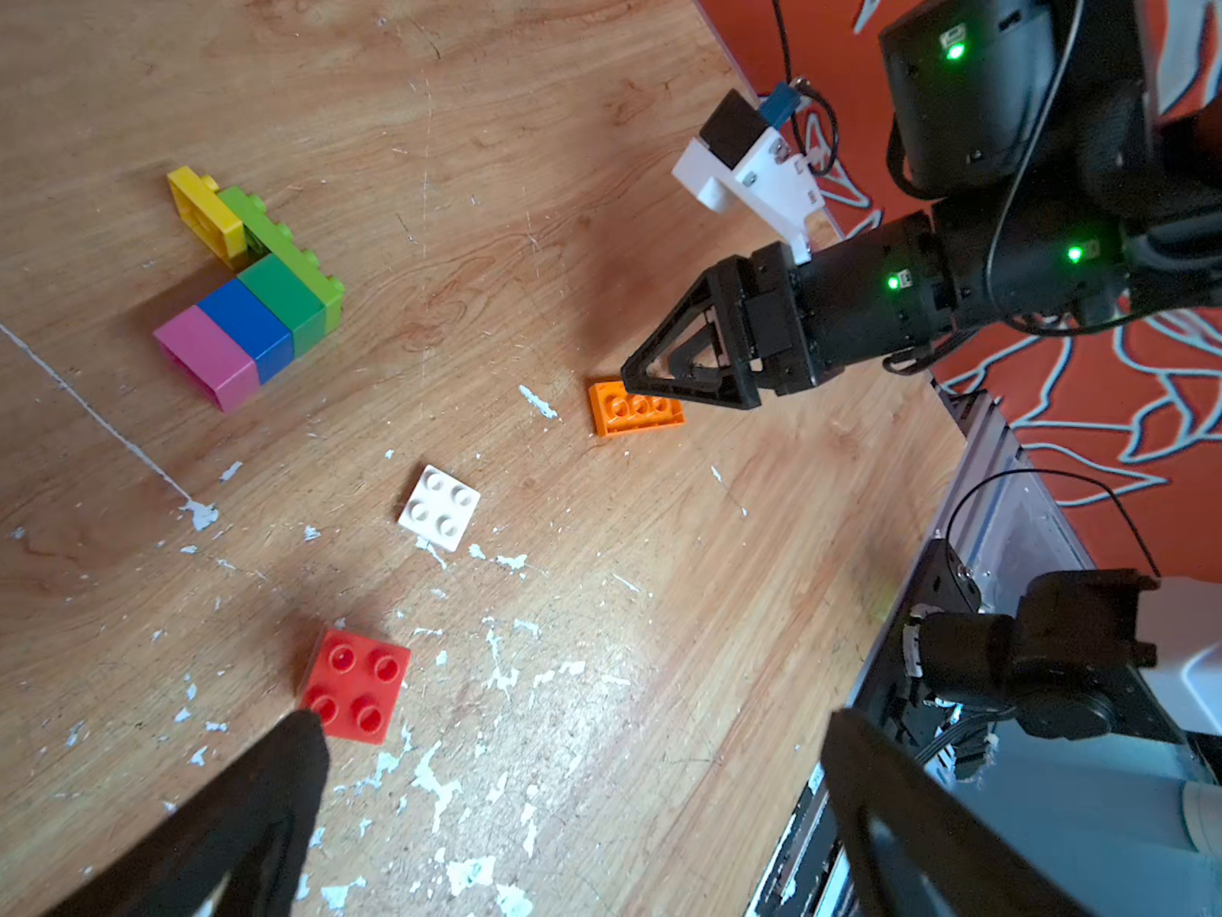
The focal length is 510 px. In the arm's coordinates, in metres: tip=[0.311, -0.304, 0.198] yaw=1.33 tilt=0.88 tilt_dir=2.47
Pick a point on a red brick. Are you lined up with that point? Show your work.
Red brick: at (356, 685)
Spot straight below the gripper: (406, 663)
Error right in the image ~ -0.027 m
Error up in the image ~ -0.002 m
Image right, in the arm's axes = (cos(yaw), sin(yaw)) = (cos(1.33), sin(1.33)) = (0.238, 0.971)
Image up, in the arm's axes = (-sin(yaw), cos(yaw)) = (-0.971, 0.238)
Move = error right * image right + error up * image up = -0.027 * (0.238, 0.971) + (-0.002) * (-0.971, 0.238) = (-0.004, -0.027) m
Target = tip + move = (0.311, -0.304) + (-0.004, -0.027) = (0.307, -0.331) m
Length of the move = sqrt((-0.004)**2 + (-0.027)**2) = 0.027 m
Lined up (within 0.02 m)? 0.027 >= 0.02, so no
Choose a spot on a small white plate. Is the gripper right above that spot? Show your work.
Small white plate: at (438, 509)
Spot straight below the gripper: (406, 663)
Error right in the image ~ 0.008 m
Error up in the image ~ 0.069 m
Image right, in the arm's axes = (cos(yaw), sin(yaw)) = (cos(1.33), sin(1.33)) = (0.238, 0.971)
Image up, in the arm's axes = (-sin(yaw), cos(yaw)) = (-0.971, 0.238)
Move = error right * image right + error up * image up = 0.008 * (0.238, 0.971) + 0.069 * (-0.971, 0.238) = (-0.065, 0.024) m
Target = tip + move = (0.311, -0.304) + (-0.065, 0.024) = (0.246, -0.280) m
Length of the move = sqrt((-0.065)**2 + 0.024**2) = 0.069 m
Lined up (within 0.02 m)? 0.069 >= 0.02, so no
